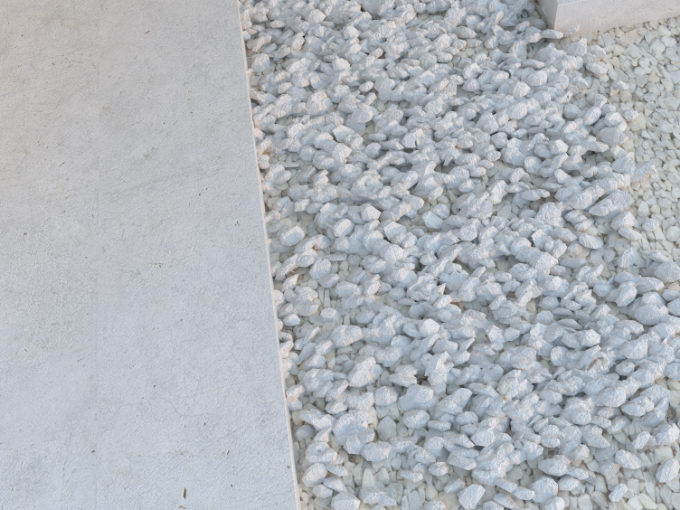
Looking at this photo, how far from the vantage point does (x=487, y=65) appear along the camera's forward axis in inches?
84.0

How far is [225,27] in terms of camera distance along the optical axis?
2284 millimetres

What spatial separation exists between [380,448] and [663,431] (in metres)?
0.56

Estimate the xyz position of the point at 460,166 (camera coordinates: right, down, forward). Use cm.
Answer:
(29, -21, 195)

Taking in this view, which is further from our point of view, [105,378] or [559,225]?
[559,225]

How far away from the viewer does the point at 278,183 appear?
6.64 feet

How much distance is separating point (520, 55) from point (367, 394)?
106 centimetres

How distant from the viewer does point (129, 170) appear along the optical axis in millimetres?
2041

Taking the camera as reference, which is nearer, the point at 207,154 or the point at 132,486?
the point at 132,486

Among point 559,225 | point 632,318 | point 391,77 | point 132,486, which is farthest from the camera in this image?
point 391,77

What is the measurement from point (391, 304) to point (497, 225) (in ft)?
1.03

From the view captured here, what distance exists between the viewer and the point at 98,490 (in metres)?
1.59

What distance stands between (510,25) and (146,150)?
1.03 m

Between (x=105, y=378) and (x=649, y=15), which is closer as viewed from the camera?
(x=105, y=378)

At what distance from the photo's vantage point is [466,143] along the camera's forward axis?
78.3 inches

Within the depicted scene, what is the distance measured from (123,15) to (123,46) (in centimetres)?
13

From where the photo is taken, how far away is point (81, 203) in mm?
2002

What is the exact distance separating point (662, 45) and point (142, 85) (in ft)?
4.56

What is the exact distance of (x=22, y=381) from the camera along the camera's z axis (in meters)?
1.75

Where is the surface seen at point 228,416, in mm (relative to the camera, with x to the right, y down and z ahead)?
(-233, 336, 1649)

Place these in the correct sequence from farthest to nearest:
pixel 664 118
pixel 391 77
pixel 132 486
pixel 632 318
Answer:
pixel 391 77, pixel 664 118, pixel 632 318, pixel 132 486

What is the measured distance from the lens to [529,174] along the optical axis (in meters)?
1.96

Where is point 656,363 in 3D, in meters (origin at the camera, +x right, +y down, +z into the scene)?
(0.65, 0.22, 1.62)
